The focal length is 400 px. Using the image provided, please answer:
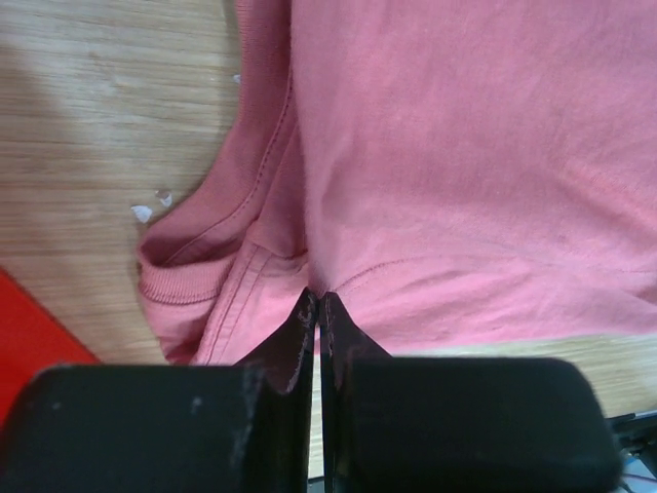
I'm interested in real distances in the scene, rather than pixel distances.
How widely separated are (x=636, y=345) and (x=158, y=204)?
37.9 centimetres

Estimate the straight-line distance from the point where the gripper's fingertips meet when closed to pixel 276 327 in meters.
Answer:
0.06

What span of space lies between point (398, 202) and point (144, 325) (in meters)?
0.13

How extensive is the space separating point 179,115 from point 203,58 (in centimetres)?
2.0

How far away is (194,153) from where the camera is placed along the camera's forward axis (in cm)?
14.0

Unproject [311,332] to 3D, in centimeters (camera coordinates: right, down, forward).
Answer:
(-0.5, 2.2, 10.4)

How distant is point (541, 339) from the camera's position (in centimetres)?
26.1

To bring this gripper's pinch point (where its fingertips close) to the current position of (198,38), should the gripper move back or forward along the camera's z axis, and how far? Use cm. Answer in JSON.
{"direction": "back", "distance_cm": 3.0}

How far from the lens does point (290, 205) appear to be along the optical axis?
152mm

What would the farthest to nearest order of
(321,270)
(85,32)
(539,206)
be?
(539,206) → (321,270) → (85,32)

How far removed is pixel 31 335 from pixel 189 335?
0.190ft

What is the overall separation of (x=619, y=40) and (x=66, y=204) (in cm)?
21.0

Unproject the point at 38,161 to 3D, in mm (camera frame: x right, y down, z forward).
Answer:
(-95, -28, 129)

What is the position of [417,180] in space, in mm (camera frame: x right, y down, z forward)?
(35, -27, 159)

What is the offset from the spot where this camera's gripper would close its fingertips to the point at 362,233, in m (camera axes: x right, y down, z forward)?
(0.017, -0.024, 0.018)

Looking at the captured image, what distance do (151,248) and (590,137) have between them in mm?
186

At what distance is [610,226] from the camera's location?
0.20 meters

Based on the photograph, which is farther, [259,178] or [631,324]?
[631,324]

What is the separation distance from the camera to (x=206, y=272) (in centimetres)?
15.5

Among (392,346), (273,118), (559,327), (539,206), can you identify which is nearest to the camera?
(273,118)

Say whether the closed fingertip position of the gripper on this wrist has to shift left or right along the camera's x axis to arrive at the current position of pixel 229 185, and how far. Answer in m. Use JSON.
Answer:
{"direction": "left", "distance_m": 0.033}

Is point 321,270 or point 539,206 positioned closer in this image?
point 321,270

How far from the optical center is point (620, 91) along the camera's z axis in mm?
162

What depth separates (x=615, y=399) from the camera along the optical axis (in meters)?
0.39

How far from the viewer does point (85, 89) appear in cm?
12.0

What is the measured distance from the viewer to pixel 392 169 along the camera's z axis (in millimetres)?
154

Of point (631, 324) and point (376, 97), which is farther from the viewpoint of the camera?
point (631, 324)
